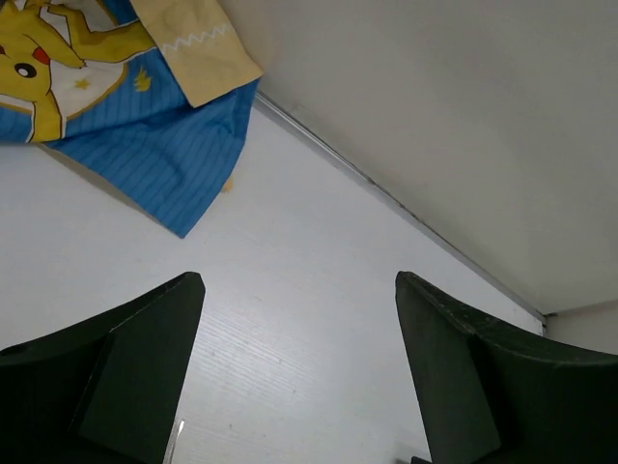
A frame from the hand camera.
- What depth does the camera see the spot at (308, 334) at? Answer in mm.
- 508 mm
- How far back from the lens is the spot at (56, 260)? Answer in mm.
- 368 mm
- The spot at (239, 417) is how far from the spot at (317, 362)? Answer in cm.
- 12.3 cm
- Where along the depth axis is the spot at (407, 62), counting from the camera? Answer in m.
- 0.502 m
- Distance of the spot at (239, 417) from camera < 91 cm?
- Yep
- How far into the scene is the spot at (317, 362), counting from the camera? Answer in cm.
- 50.1 cm
